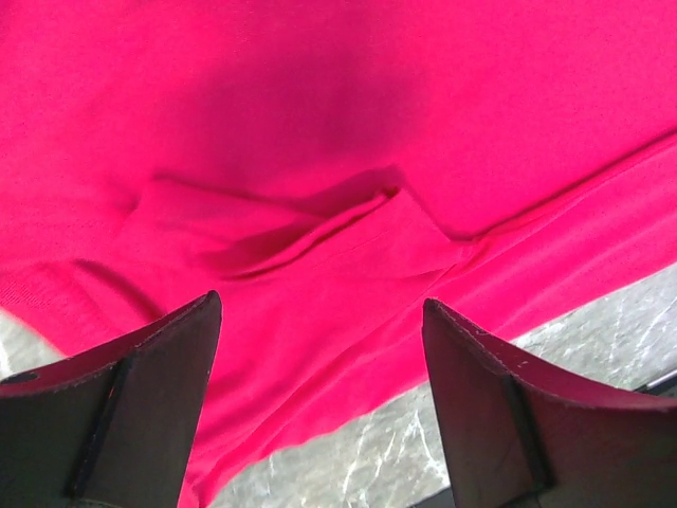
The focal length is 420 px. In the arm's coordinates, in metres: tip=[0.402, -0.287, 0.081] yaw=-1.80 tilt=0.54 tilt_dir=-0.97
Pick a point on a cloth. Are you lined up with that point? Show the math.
Cloth: pixel (349, 127)
Where the gripper would land: (277, 235)
Error right in the picture ~ 0.037 m
Error up in the picture ~ 0.048 m
Picture right, in the arm's axes = (cos(yaw), sin(yaw)) = (cos(-1.80), sin(-1.80)) = (-0.227, -0.974)
Picture up, in the arm's axes = (-sin(yaw), cos(yaw)) = (0.974, -0.227)
Move = error right * picture right + error up * picture up = 0.037 * (-0.227, -0.974) + 0.048 * (0.974, -0.227) = (0.038, -0.047) m
Goal = tip + move = (0.402, -0.287) + (0.038, -0.047) = (0.440, -0.334) m
Length of the move = sqrt(0.038**2 + (-0.047)**2) = 0.060 m
Lined up (within 0.02 m)? 0.060 >= 0.02, so no
